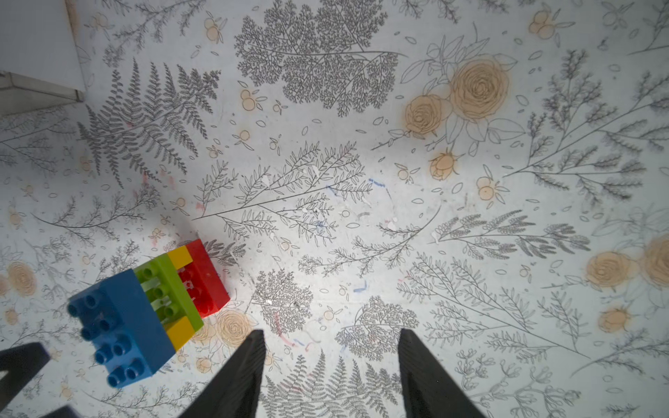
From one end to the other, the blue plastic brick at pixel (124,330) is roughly 2.4 in.
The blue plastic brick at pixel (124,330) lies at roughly 5.6 in from the camera.
